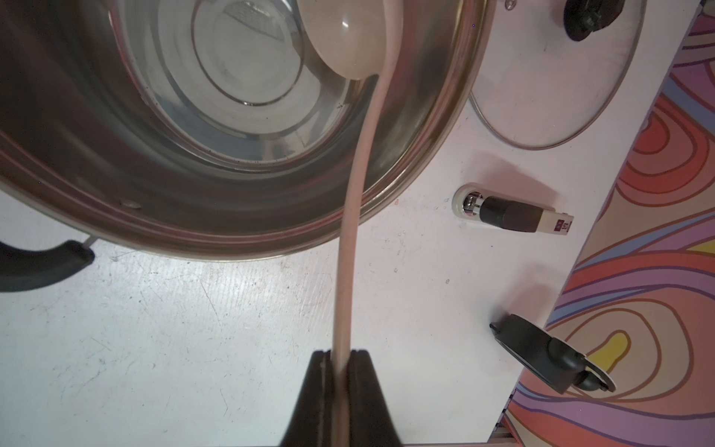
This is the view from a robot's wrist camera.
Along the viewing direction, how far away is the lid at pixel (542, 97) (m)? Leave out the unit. 0.290
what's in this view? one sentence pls A gripper holds a long beige spoon over a big metal pot on a white surface, with a clear lid, two small dark objects and a colorful swirly pattern off to the right.
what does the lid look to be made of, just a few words Clear glass with a metal rim.
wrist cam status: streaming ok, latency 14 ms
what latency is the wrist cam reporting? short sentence The wrist cam reports a latency of 14 ms.
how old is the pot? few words Can't tell from a photo.
